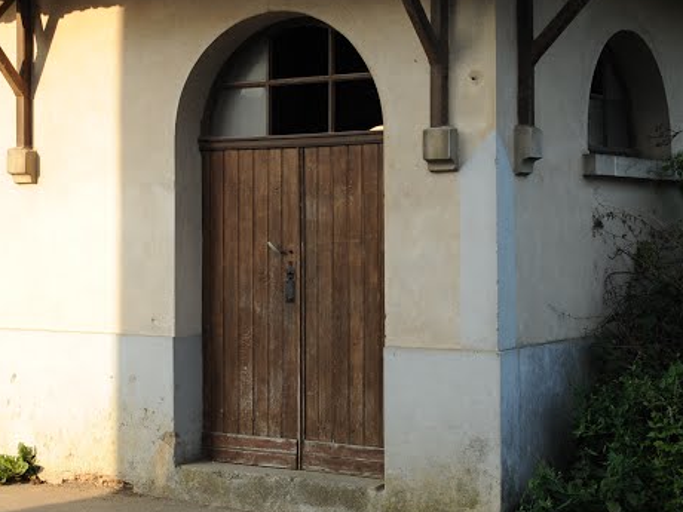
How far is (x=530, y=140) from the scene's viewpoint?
727 cm

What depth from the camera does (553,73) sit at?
7.79 metres

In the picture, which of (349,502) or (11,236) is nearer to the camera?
(349,502)

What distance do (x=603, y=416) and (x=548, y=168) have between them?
1.42 m

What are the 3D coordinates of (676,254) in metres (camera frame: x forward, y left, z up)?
(8.32, -2.04, 0.01)

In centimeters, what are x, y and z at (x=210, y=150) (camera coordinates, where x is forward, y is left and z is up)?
(845, 83, 67)

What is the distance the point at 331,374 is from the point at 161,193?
1.56 metres

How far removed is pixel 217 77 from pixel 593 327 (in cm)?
279

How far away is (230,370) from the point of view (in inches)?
330

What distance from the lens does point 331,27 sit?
25.6 feet

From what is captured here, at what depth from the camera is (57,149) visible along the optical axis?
8705 millimetres

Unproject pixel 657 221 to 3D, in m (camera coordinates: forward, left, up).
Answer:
(9.02, -2.09, 0.23)

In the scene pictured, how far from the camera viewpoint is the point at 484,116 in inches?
284

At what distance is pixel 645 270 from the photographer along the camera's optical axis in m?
8.38

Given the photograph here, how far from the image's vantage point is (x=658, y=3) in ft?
30.1

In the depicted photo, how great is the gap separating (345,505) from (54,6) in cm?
376

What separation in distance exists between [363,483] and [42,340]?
2438 millimetres

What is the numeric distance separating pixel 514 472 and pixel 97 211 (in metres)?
3.15

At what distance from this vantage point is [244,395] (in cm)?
832
